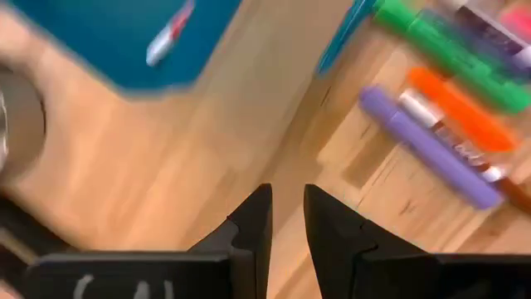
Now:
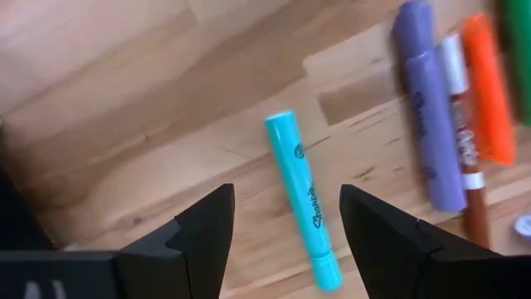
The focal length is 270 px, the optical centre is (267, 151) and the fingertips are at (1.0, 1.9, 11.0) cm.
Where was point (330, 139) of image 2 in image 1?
[366, 197]
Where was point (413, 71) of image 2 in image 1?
[393, 128]
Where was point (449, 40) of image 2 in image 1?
[403, 94]
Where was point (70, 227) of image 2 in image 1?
out of view
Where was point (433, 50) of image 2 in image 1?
[397, 109]
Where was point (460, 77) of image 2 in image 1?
[429, 111]
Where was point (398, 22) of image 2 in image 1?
[363, 101]
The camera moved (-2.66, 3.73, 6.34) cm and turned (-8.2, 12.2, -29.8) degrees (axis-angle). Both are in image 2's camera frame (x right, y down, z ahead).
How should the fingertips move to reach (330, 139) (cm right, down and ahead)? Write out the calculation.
In image 1: (366, 197)
Lens distortion: small
Without the rotation = (366, 197) rotated by (8.2, -12.2, 29.8) degrees = (282, 184)
Disparity in x = 282 - 330 = -48 px
Pixels from centre = 282 - 267 = 15 px
Depth = (focal length * move right - pixels from centre * move ahead) / disparity = (270 * (-2.66) - 15 * 6.34) / (-48) = (-718.2 - 95.1) / (-48) = -813.3 / (-48) = 16.9 cm
Right of the camera = (x - centre x) * depth / focal length = (330 - 267) * 16.9 / 270 = 3.9 cm
Down from the camera = (y - centre y) * depth / focal length = (139 - 151) * 16.9 / 270 = -0.8 cm
From the fingertips = (right, down, depth) - fingertips = (3.9, -0.8, 16.9) - (1.0, 1.9, 11.0) = (2.9, -2.7, 5.9) cm
Between the fingers? no
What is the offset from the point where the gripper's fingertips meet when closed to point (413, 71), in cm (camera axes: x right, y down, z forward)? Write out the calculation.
In image 1: (393, 128)
Lens distortion: small
Without the rotation = (393, 128) rotated by (8.2, -12.2, 29.8) degrees = (336, 141)
Disparity in x = 336 - 413 = -77 px
Pixels from centre = 336 - 267 = 69 px
Depth = (focal length * move right - pixels from centre * move ahead) / disparity = (270 * (-2.66) - 69 * 6.34) / (-77) = (-718.2 - 437.46) / (-77) = -1155.66 / (-77) = 15.0 cm
Right of the camera ≈ 8.2 cm
Down from the camera ≈ -4.6 cm
From the fingertips = (right, down, depth) - fingertips = (8.2, -4.6, 15.0) - (1.0, 1.9, 11.0) = (7.2, -6.5, 4.0) cm
Between the fingers? no
